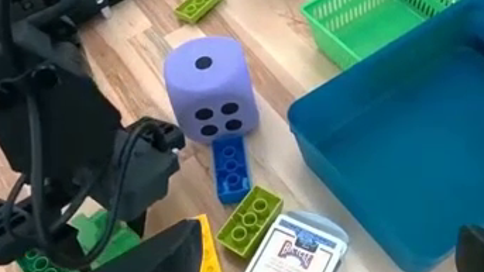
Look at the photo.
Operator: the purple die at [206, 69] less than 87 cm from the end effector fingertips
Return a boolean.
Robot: true
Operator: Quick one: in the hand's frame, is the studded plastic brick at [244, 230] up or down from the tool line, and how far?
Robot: down by 14.4 cm
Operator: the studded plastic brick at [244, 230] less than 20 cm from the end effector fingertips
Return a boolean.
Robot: false
